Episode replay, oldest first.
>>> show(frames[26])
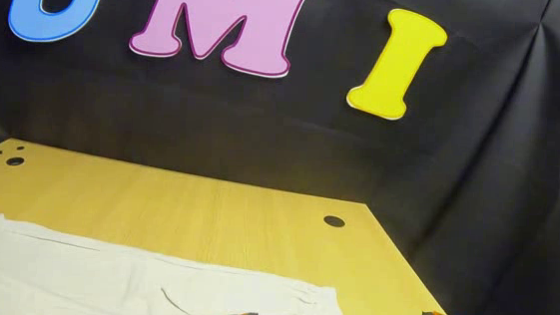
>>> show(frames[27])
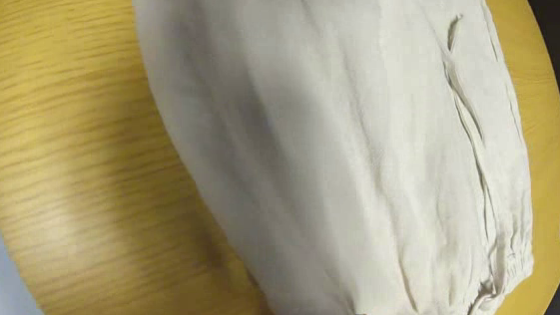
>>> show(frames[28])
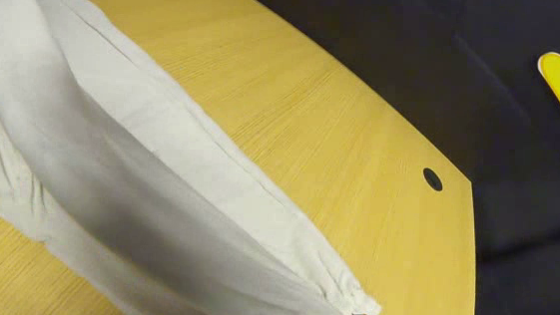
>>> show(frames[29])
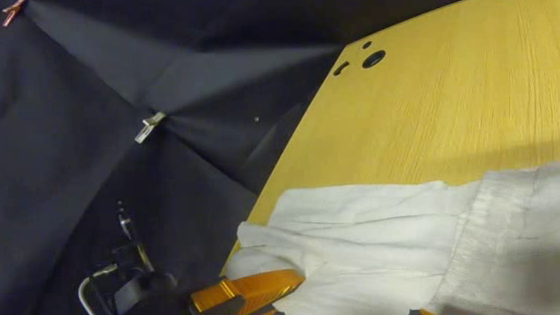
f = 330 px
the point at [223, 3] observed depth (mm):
643
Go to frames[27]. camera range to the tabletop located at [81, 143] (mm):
100
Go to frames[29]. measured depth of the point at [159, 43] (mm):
764
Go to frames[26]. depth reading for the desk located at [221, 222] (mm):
665
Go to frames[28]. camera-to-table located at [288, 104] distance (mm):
485
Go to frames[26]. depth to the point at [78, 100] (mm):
692
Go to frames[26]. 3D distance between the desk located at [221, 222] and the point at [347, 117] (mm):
425
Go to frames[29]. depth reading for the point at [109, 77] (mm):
858
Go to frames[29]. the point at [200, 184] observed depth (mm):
997
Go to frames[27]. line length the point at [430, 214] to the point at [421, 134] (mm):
55
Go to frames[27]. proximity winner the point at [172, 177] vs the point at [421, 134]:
point at [172, 177]
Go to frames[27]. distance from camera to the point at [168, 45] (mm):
114
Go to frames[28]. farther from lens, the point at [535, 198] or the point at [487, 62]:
point at [535, 198]
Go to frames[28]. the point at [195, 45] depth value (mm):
466
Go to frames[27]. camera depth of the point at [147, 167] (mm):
112
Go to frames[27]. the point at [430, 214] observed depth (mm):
170
